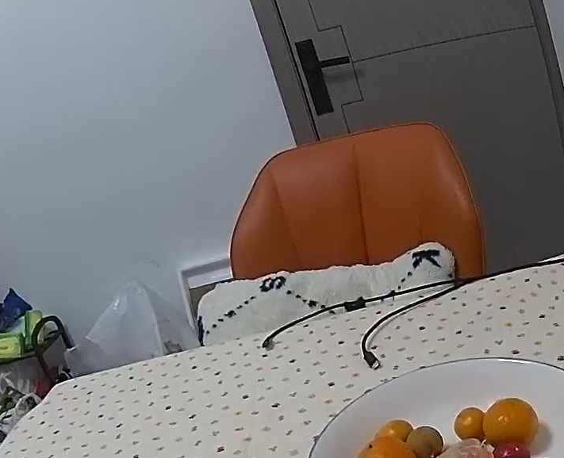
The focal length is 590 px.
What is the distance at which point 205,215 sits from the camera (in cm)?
194.9

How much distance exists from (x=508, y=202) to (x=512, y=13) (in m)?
0.620

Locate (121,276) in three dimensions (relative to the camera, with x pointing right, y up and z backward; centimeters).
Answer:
(-55.9, -15.7, -202.1)

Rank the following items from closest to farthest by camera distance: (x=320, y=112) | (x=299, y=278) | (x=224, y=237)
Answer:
1. (x=299, y=278)
2. (x=320, y=112)
3. (x=224, y=237)

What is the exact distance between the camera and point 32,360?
6.325ft

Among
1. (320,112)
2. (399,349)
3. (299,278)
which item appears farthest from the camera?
(320,112)

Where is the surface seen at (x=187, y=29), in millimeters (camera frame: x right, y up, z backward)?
(-288, 642, -1799)

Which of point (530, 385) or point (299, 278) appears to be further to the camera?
point (299, 278)

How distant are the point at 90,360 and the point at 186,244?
499mm

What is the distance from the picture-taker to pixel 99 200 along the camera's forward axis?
1.961m

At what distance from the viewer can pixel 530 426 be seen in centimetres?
35.3

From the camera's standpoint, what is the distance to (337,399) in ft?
1.684

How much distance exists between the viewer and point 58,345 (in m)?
1.999

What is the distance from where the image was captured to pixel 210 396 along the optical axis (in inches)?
23.37

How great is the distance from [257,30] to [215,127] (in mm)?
339

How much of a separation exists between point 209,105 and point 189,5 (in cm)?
33.7

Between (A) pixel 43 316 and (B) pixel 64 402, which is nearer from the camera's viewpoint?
(B) pixel 64 402

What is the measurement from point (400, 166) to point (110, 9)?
4.081 feet

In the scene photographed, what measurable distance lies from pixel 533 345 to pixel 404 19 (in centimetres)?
145.7

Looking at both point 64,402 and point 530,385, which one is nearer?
point 530,385

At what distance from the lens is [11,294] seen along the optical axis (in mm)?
1990

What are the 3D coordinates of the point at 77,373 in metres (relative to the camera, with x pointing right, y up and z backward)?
(-0.678, -0.466, -1.839)

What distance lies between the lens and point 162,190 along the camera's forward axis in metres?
1.937
